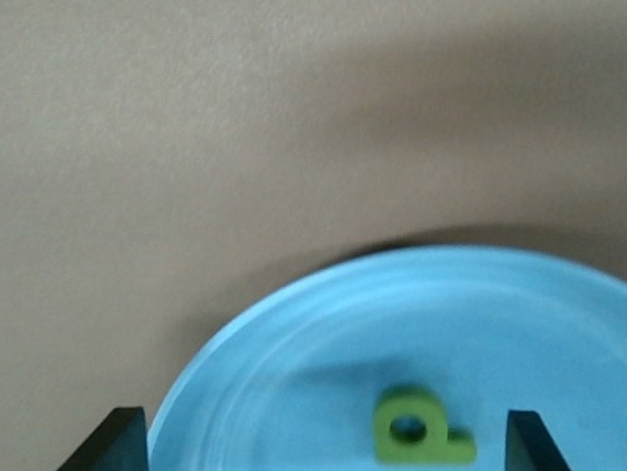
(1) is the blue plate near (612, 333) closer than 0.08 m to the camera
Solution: No.
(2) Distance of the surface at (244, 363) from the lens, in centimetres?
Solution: 19.7 cm.
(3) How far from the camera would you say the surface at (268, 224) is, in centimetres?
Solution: 19.6 cm.
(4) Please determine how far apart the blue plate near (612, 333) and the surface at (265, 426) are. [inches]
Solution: 4.5 in.
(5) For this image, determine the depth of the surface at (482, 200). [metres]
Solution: 0.183 m.
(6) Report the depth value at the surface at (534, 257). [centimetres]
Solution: 15.7 cm.
